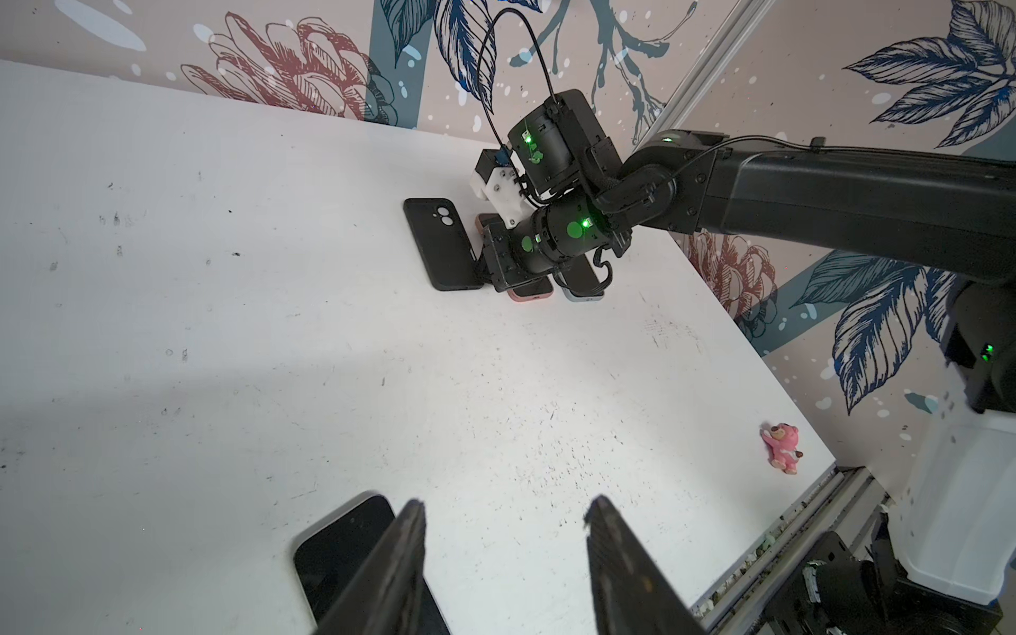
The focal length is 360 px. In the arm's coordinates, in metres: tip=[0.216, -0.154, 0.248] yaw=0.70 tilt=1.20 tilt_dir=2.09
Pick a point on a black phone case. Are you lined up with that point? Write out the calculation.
Black phone case: at (442, 241)
Spot straight below the gripper: (371, 589)
Offset right in the image ≈ 0.013 m
Offset up in the image ≈ 0.354 m
Image right, in the arm's axes = (cos(yaw), sin(yaw)) = (cos(0.70), sin(0.70)) = (0.765, 0.644)
Image up, in the arm's axes = (-sin(yaw), cos(yaw)) = (-0.644, 0.765)
Move = offset right × image right + offset up × image up = 0.013 × (0.765, 0.644) + 0.354 × (-0.644, 0.765) = (-0.218, 0.279) m
Target = tip + move = (0.216, -0.154) + (-0.218, 0.279) = (-0.002, 0.125) m
Distance to move = √((-0.218)² + 0.279²) = 0.354 m
Lined up (within 0.02 m)? 0.354 ≥ 0.02, so no
